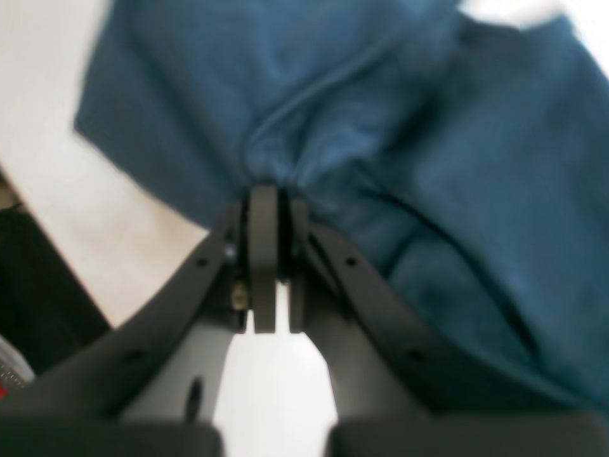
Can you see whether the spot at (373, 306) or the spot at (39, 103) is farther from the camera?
The spot at (39, 103).
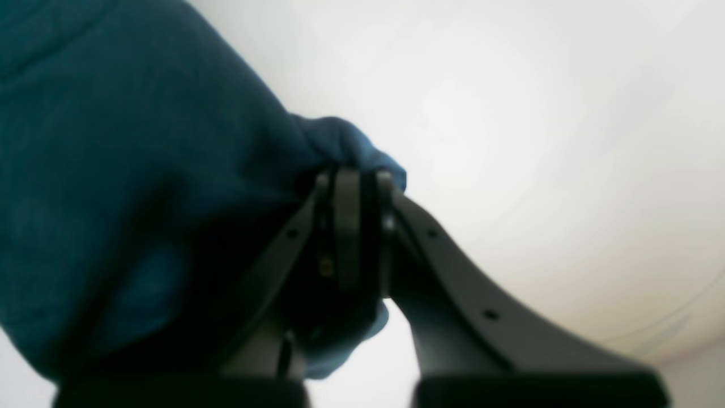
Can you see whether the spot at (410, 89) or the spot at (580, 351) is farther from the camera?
The spot at (410, 89).
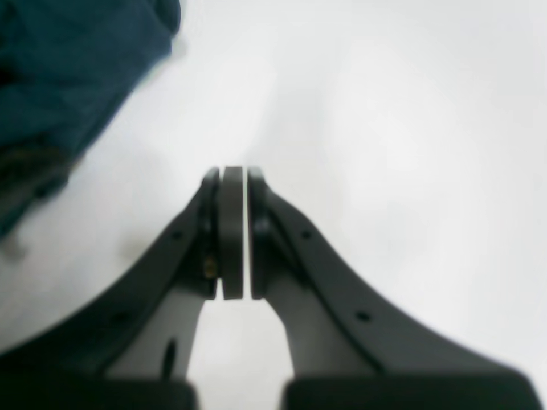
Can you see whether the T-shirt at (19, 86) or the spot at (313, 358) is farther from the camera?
The T-shirt at (19, 86).
